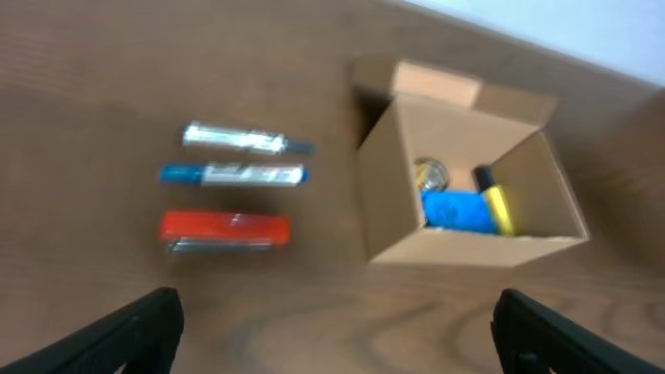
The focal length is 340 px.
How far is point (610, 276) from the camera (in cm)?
45.4
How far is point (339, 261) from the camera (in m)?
0.334
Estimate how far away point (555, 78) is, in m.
0.663
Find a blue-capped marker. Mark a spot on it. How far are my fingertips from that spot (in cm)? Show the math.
Where the fingertips would meet: at (331, 307), depth ≈ 9.5 cm
Blue-capped marker: at (234, 172), depth ≈ 32.5 cm
Forward = object depth − fingertip depth = 32.5 − 9.5 = 23.0 cm
Right of the fingertips ≈ -9.6 cm
Down from the fingertips ≈ -4.8 cm
Distance = √(forward² + right² + down²) = √(23.0² + (-9.6)² + (-4.8)²) = 25.4 cm
